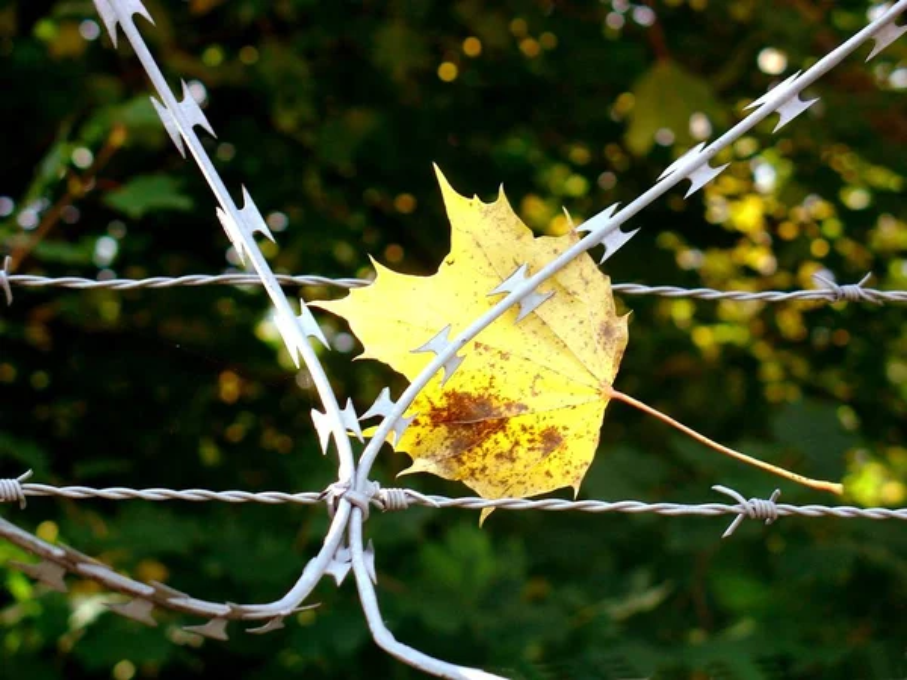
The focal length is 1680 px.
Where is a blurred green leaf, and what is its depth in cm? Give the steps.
Location: (148, 197)
Endpoints: (105, 200), (186, 194)
Size in pixels = sqrt((186 - 105)**2 + (200 - 194)**2) = 81 px
Actual size ~ 4.7 cm
Distance = focal length * actual size / size in pixels = 1680 * 4.7 / 81 = 97.5 cm
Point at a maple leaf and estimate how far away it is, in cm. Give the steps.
Location: (507, 363)
Endpoints: (375, 263), (838, 490)
Size in pixels = sqrt((838 - 375)**2 + (490 - 263)**2) = 516 px
Actual size ~ 17.3 cm
Distance = focal length * actual size / size in pixels = 1680 * 17.3 / 516 = 56.3 cm
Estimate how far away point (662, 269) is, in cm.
120.4
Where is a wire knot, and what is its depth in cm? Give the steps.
Location: (750, 508)
Endpoints: (714, 490), (777, 508)
Size in pixels = sqrt((777 - 714)**2 + (508 - 490)**2) = 66 px
Actual size ~ 2.2 cm
Distance = focal length * actual size / size in pixels = 1680 * 2.2 / 66 = 56.0 cm
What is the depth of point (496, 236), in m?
0.567
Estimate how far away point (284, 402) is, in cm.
121.1
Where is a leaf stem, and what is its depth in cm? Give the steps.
Location: (724, 448)
Endpoints: (606, 393), (839, 493)
Size in pixels = sqrt((839 - 606)**2 + (493 - 393)**2) = 254 px
Actual size ~ 8.4 cm
Distance = focal length * actual size / size in pixels = 1680 * 8.4 / 254 = 55.6 cm
